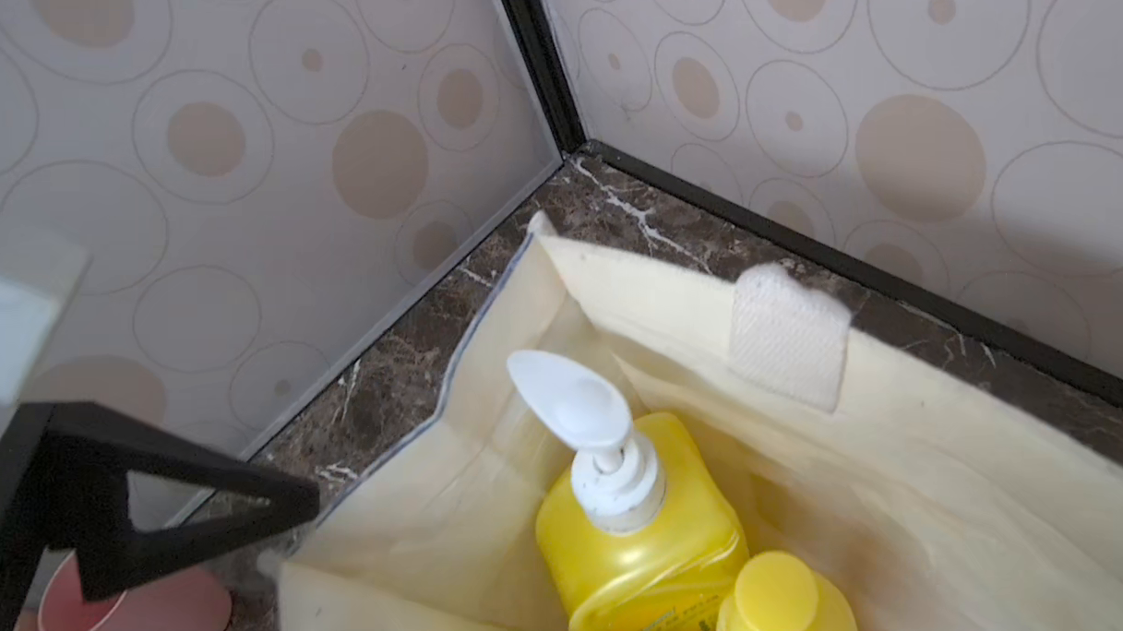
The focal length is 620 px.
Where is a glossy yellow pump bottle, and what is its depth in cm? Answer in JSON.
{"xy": [637, 521], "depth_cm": 24.2}
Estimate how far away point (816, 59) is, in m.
0.484
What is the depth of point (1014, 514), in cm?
17.4
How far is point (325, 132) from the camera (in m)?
0.594
